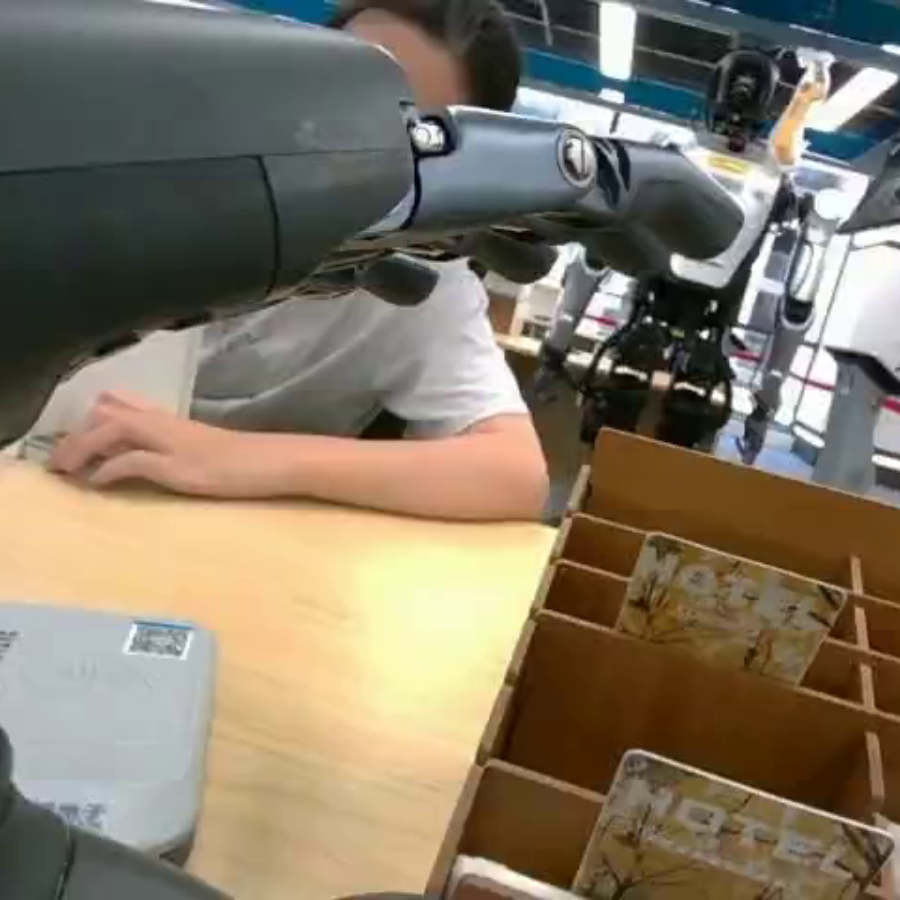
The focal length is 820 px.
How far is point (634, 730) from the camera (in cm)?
22.0
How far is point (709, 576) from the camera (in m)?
0.200
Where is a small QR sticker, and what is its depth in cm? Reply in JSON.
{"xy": [158, 638], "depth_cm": 29.1}
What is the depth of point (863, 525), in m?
0.254
